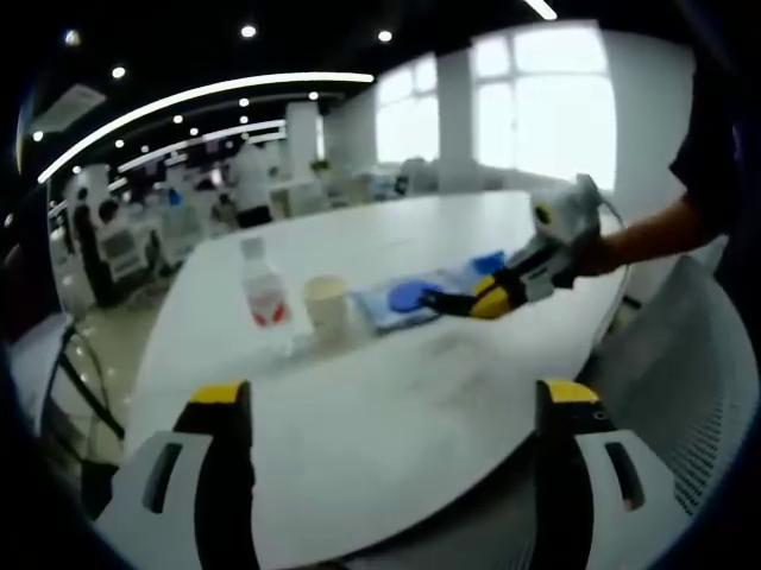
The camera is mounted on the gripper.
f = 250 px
Is the white paper cup wider than a width of 7 cm? Yes or no?
=> No
So if the white paper cup seen at (326, 290) were to go to where the white strip seen at (315, 76) is, what's that move in the camera's left/right, up/down and forward/back? Measure in cm.
=> Left by 126.9 cm, then up by 374.1 cm, then forward by 305.1 cm
